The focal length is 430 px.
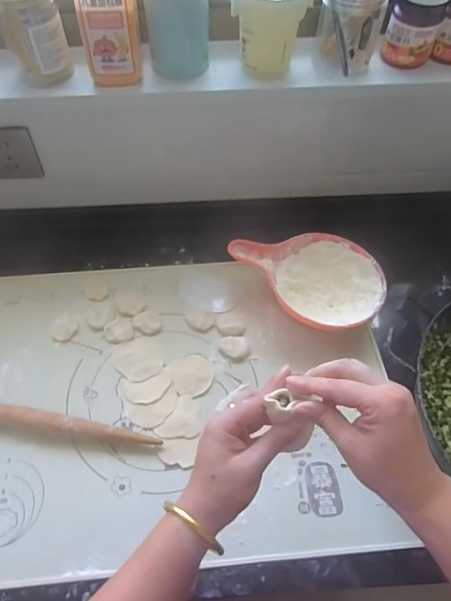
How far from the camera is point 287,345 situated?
646 millimetres

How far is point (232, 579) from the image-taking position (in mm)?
473

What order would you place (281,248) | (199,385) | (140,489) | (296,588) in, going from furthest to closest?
(281,248)
(199,385)
(140,489)
(296,588)

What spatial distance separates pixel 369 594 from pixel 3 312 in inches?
42.66

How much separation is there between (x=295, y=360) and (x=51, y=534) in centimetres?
38.8

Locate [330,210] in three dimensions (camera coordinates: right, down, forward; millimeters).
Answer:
(254, -216, 1057)

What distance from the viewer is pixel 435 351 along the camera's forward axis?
583 millimetres

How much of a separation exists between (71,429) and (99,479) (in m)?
0.073

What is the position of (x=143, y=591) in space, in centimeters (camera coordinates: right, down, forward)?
(-5.9, 21.2, 30.5)

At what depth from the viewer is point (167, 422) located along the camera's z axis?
57.0 centimetres

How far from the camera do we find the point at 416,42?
2.036 ft

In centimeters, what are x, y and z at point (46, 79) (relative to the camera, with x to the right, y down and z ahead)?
(-25.1, -30.9, 61.1)

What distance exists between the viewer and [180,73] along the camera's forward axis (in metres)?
0.635

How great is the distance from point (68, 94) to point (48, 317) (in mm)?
336

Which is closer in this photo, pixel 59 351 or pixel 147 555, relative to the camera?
pixel 147 555

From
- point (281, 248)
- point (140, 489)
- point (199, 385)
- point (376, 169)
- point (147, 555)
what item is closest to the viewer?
point (147, 555)

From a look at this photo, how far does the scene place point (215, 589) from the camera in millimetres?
466

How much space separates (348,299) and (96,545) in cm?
48.1

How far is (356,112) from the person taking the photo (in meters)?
0.784

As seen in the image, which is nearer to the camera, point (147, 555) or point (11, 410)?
point (147, 555)

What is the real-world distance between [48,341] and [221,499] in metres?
0.421

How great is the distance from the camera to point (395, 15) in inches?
24.52

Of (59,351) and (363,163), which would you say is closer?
(59,351)
